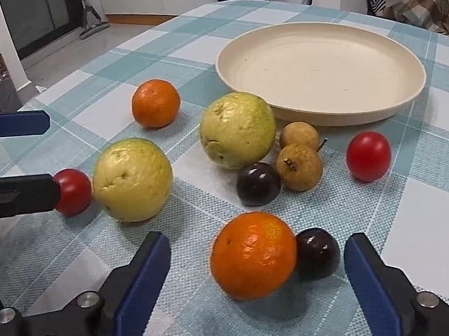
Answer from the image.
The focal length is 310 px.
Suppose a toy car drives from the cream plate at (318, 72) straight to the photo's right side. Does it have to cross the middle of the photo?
no
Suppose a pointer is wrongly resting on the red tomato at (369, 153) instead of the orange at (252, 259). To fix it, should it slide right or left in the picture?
left
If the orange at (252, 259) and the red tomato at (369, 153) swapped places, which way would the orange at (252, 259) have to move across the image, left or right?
right
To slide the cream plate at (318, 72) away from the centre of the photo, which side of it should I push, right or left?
left
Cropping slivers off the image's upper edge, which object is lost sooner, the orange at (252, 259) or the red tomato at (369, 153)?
the red tomato
